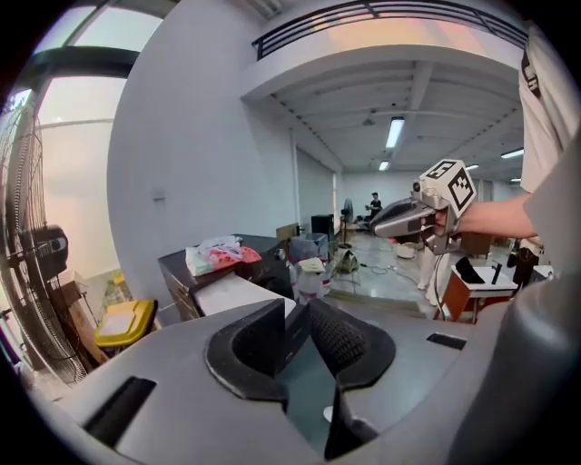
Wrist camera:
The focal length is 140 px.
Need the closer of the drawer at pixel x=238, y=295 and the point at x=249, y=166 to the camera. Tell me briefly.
The drawer at pixel x=238, y=295 is closer to the camera.
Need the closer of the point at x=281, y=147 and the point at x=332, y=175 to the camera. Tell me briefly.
The point at x=281, y=147 is closer to the camera.
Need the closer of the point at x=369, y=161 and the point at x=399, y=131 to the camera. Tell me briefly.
The point at x=399, y=131 is closer to the camera.
